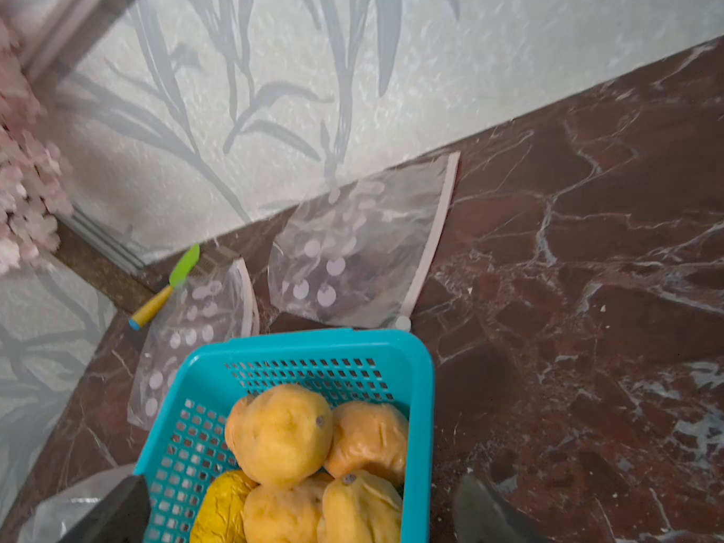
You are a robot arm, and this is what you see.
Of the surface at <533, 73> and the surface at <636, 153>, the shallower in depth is the surface at <636, 153>.
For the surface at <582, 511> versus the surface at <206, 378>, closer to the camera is the surface at <582, 511>.
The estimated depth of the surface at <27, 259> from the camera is 44.4cm.
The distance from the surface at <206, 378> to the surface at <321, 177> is 39.4cm.
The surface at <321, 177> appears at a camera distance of 62.7cm.
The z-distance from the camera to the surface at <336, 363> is 29.3cm.
